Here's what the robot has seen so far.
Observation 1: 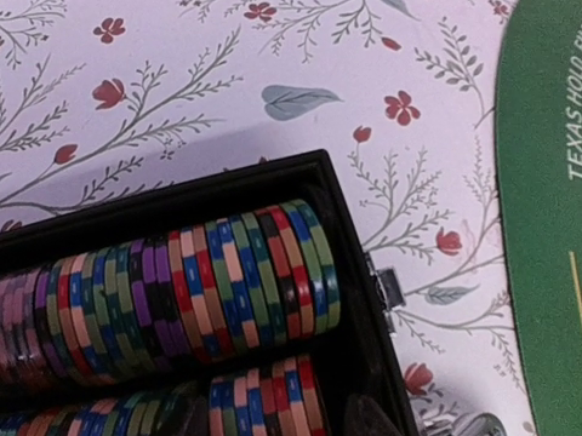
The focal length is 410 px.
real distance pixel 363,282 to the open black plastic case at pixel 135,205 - 6.8 centimeters
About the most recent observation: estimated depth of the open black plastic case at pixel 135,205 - 11.3 centimeters
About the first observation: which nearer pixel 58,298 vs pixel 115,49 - pixel 58,298
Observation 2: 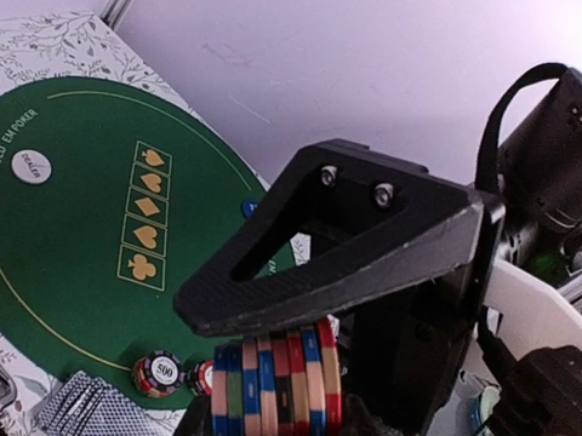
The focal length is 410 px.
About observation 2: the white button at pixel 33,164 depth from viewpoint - 39.4 centimeters
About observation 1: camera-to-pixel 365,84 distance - 17.1 centimeters
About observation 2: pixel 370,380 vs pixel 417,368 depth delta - 2.2 centimeters
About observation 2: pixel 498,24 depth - 53.2 centimeters
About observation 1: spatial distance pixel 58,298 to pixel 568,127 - 22.3 centimeters
